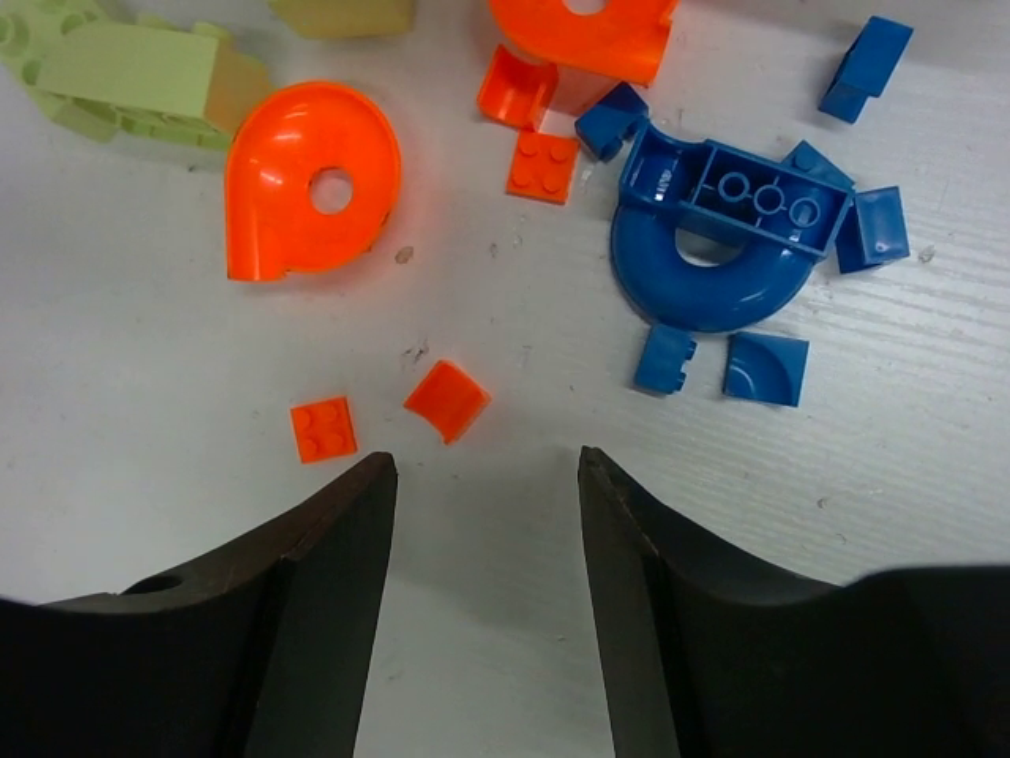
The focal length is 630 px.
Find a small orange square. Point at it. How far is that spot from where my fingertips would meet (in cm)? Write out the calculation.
Where the fingertips would meet: at (486, 464), depth ≈ 14.9 cm
Small orange square: at (324, 427), depth ≈ 17.2 cm
Forward = object depth - fingertip depth = 17.2 - 14.9 = 2.3 cm
Right of the fingertips ≈ -4.5 cm
Down from the fingertips ≈ -0.7 cm
Distance = √(forward² + right² + down²) = √(2.3² + (-4.5)² + (-0.7)²) = 5.1 cm
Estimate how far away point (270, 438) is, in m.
0.18
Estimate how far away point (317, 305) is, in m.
0.17
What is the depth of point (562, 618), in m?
0.16
